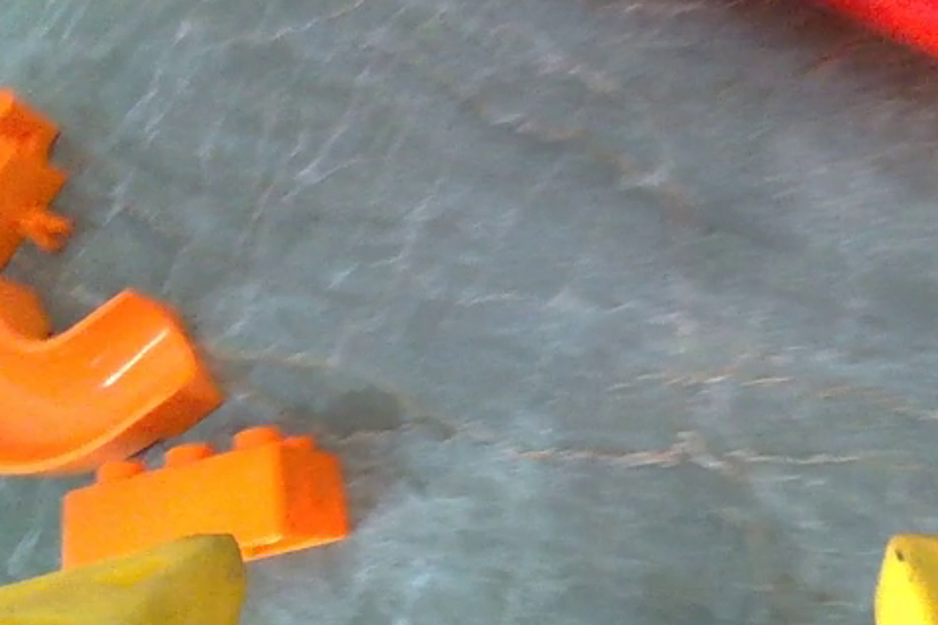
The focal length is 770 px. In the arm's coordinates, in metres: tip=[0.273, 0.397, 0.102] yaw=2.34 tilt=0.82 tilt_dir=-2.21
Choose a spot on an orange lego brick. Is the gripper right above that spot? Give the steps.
Orange lego brick: pixel (268, 491)
Going straight down, the gripper lands at: (626, 568)
Error right in the image ≈ -0.067 m
Error up in the image ≈ 0.015 m
Image right, in the arm's axes = (cos(yaw), sin(yaw)) = (cos(2.34), sin(2.34)) = (-0.696, 0.718)
Image up, in the arm's axes = (-sin(yaw), cos(yaw)) = (-0.718, -0.696)
Move = error right × image right + error up × image up = -0.067 × (-0.696, 0.718) + 0.015 × (-0.718, -0.696) = (0.036, -0.059) m
Target = tip + move = (0.273, 0.397) + (0.036, -0.059) = (0.309, 0.338) m
Distance to move = √(0.036² + (-0.059)²) = 0.069 m
Lined up (within 0.02 m)? 0.069 ≥ 0.02, so no
